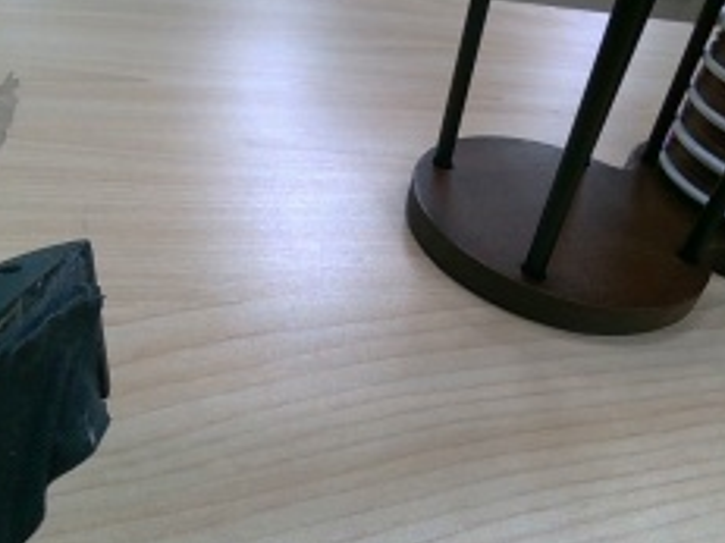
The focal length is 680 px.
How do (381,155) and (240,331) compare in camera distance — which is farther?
(381,155)

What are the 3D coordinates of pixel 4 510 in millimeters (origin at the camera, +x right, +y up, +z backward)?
(-35, -23, -68)

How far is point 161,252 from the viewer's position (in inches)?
8.00

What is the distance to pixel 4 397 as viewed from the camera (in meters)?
0.066

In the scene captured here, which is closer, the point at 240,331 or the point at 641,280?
the point at 240,331

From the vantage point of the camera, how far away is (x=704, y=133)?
0.828 feet

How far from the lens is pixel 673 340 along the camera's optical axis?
215 mm

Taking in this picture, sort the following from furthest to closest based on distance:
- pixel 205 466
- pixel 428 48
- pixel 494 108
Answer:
pixel 428 48, pixel 494 108, pixel 205 466

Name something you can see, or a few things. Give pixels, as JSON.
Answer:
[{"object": "holder", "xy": [560, 233]}]

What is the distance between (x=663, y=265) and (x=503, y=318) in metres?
0.064

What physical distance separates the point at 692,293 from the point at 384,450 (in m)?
0.122

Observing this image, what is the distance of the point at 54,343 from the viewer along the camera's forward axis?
7.5cm

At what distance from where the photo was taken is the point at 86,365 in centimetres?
8.3

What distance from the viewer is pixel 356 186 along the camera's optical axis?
254 mm

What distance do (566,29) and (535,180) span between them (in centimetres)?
28.2

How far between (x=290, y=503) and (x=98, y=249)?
3.91 inches

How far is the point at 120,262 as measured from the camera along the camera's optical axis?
0.645 ft

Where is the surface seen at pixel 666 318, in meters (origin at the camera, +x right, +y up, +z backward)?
(0.096, -0.015, -0.213)
